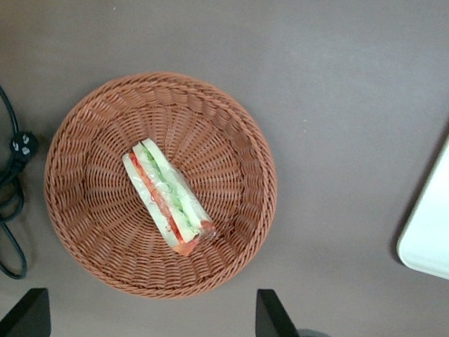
1. For the cream tray at (443, 230), the stationary target, which direction must the round reddish-brown basket at (71, 223) be moved horizontally in the image?
a: right b: left
a
2. Is the round reddish-brown basket at (71, 223) less than 20 cm in width?
a: Yes b: No
b
3. The sandwich: which way does the cream tray at (443, 230) have to move to get there, right or left?
a: left b: right
a
